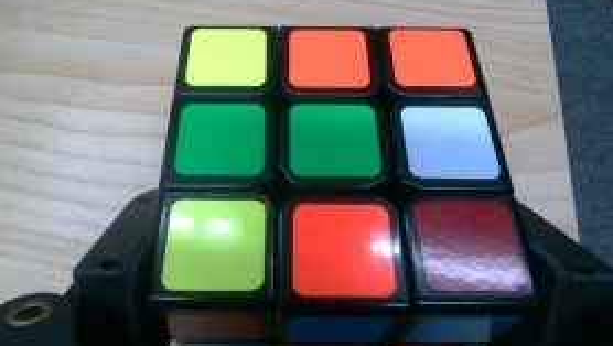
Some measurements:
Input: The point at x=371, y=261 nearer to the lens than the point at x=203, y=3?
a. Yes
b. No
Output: a
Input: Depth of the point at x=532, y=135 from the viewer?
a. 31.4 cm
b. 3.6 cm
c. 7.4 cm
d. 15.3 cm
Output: d
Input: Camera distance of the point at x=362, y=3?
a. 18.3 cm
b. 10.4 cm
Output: a
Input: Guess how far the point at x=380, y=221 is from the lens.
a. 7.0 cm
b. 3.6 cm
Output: a
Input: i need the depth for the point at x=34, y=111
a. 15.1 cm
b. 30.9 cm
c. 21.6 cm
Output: a
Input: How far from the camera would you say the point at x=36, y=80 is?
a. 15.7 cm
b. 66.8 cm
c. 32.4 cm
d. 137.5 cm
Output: a
